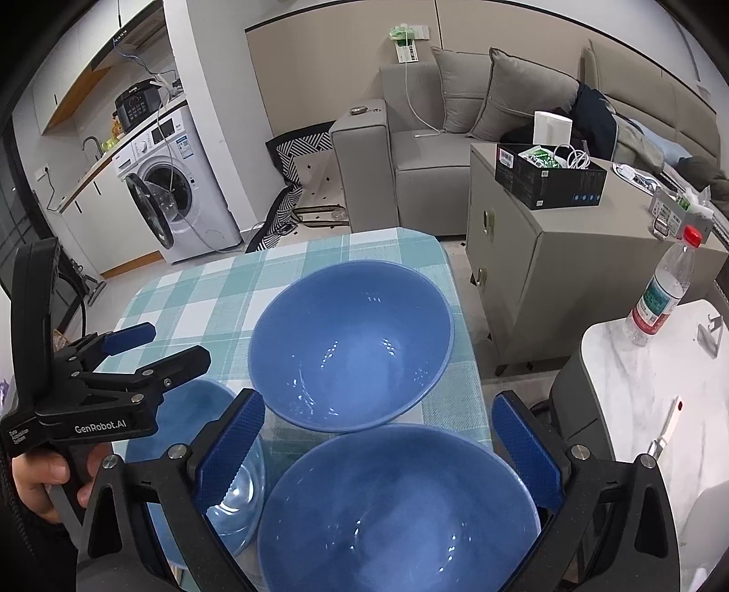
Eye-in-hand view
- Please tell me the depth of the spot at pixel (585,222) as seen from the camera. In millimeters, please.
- Its depth is about 334mm.
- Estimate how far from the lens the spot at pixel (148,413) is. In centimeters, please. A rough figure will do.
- Estimated at 9cm.
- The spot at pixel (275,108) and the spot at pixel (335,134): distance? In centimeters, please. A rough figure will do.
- It's about 94cm.
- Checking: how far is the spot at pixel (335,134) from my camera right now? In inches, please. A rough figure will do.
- I'd estimate 29in.
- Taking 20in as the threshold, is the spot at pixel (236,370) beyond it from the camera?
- no
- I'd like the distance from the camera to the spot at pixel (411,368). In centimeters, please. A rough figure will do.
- 25cm, roughly.
